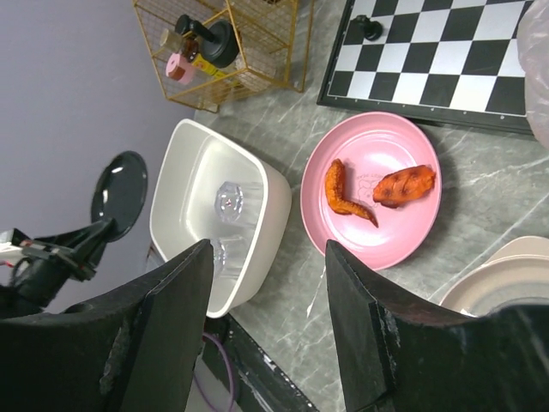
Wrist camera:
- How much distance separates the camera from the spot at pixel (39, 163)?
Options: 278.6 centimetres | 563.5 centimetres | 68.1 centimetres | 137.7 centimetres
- 68.1 centimetres
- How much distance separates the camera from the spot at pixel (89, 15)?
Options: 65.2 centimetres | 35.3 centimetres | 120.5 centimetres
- 65.2 centimetres
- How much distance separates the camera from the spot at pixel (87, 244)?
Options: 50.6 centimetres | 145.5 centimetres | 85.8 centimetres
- 50.6 centimetres
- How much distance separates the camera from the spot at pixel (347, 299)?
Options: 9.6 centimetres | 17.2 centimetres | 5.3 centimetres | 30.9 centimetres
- 9.6 centimetres
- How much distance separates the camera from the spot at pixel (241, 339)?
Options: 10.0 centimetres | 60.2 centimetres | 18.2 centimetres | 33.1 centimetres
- 60.2 centimetres
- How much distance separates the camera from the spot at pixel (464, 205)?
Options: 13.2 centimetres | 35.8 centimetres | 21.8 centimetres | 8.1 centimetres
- 35.8 centimetres
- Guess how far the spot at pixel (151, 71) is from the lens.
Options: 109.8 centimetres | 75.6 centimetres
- 75.6 centimetres
